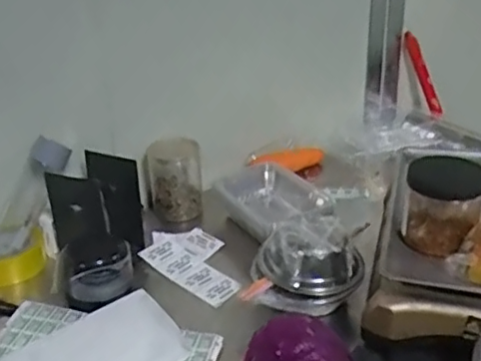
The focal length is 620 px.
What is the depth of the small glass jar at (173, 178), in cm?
101.5
